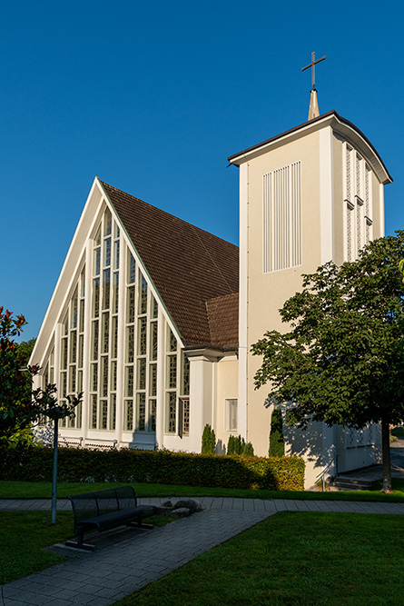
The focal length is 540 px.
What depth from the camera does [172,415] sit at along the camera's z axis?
2198cm

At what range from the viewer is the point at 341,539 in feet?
31.3

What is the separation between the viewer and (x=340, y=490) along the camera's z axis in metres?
17.8

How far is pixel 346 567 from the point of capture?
26.0ft

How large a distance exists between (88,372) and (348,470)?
1283cm

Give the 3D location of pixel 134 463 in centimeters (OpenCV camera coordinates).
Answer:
(-228, 545, 1816)

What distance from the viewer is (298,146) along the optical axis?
69.3ft

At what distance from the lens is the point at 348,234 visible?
21.0 meters

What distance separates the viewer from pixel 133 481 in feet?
59.5

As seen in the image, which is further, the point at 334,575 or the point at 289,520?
the point at 289,520

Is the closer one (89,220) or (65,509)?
(65,509)

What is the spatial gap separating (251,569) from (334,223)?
14.3m

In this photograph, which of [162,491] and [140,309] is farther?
[140,309]

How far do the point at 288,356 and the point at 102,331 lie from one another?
12407mm

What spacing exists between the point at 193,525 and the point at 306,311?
7418mm

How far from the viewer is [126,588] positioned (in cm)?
736

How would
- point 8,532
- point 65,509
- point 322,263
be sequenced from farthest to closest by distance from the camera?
point 322,263, point 65,509, point 8,532

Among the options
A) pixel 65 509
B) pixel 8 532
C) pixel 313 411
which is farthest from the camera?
pixel 313 411

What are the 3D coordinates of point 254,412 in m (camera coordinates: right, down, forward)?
(2.01, 4.15, 20.41)

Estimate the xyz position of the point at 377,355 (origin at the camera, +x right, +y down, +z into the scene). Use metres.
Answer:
(4.61, 1.39, 14.08)

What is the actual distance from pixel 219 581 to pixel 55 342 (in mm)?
22195

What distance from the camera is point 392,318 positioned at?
49.4ft

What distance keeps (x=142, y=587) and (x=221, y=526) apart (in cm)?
366
